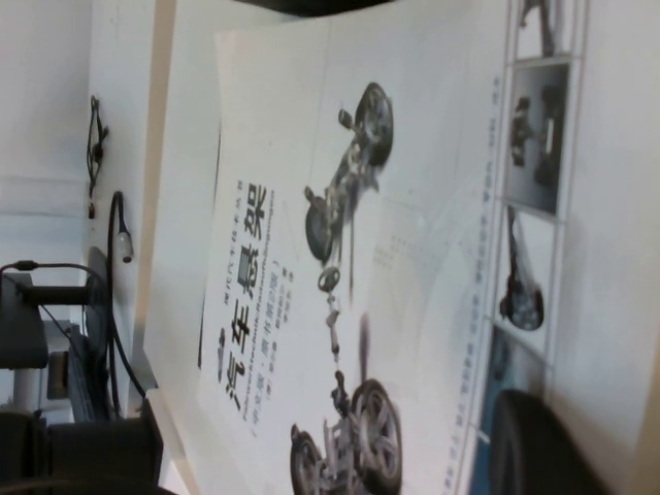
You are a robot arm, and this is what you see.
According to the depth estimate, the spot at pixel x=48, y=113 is 44.9 in from the camera.
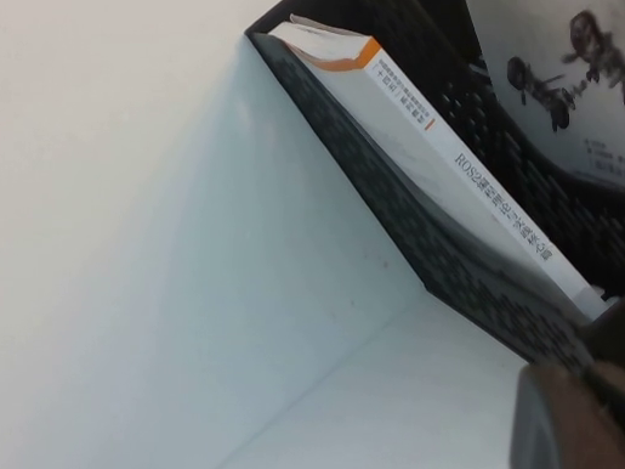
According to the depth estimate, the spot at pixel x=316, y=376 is 24.1 in from the camera.
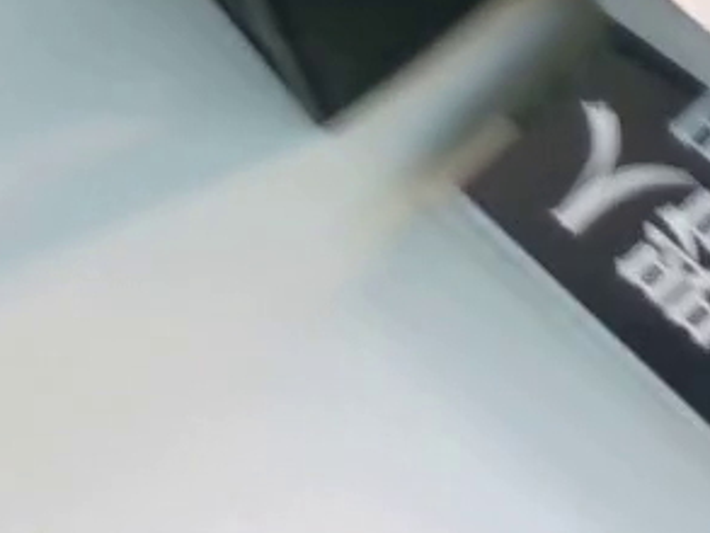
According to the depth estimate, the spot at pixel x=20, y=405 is 15.8 in from the camera.
